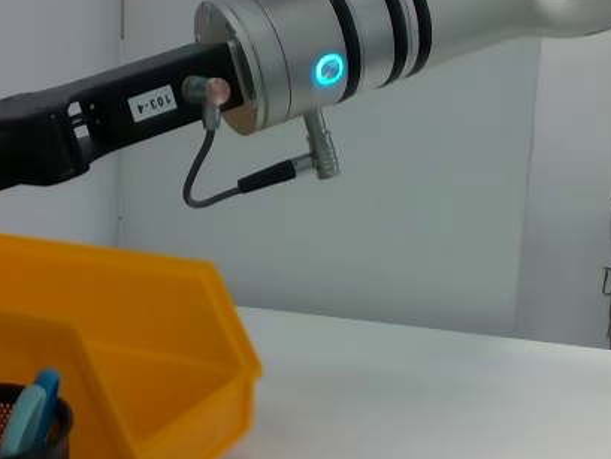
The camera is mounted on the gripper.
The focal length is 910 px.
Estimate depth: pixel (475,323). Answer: It's 84.4 centimetres away.
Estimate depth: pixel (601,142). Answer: It's 237.3 centimetres away.
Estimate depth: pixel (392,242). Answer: It's 85.3 centimetres away.
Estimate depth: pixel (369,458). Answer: It's 56.3 centimetres away.
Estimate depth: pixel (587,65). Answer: It's 235.2 centimetres away.
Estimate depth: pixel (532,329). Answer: It's 251.1 centimetres away.
